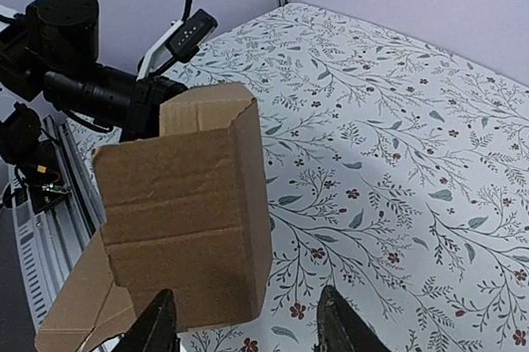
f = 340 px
[request] With the box at (185, 230) as the goal, is the required motion of the floral cloth at (411, 160) to the left or to the right in the image?
[reply] Left.
[request] Look at the box at (185, 230). Is the floral cloth at (411, 160) closer to the camera than that, or farther?
[reply] Farther.
